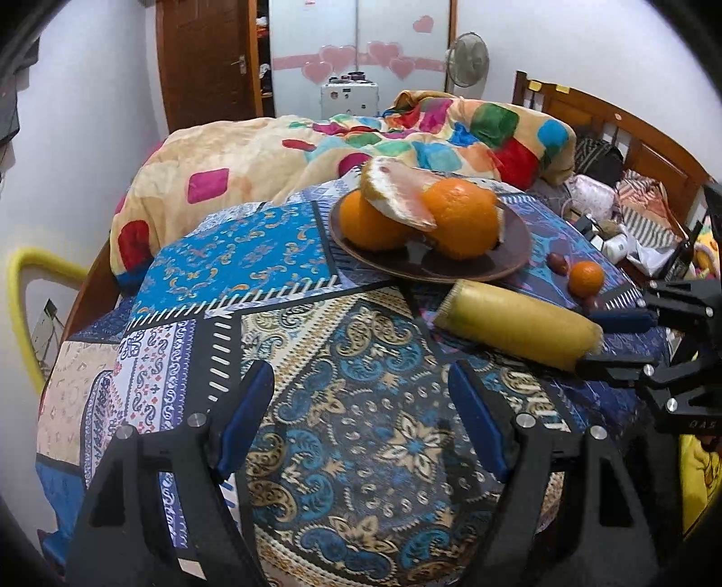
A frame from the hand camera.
### Estimate the distance between the camera and the point at (383,90).
168 centimeters

### Give me the depth of the point at (260,268).
23 centimeters

### What's the depth of the point at (370,106) in this frame?
145 centimeters

### I'm trying to figure out if the point at (309,302) or the point at (460,82) is closer to the camera. Which?
the point at (309,302)

### Let me check the distance from the point at (309,302) to the point at (370,106).
171 centimeters

### In this image, is the point at (283,81) over 400 centimeters away from the camera?
no

### how far apart the point at (460,82) and the point at (160,331)
202 centimeters

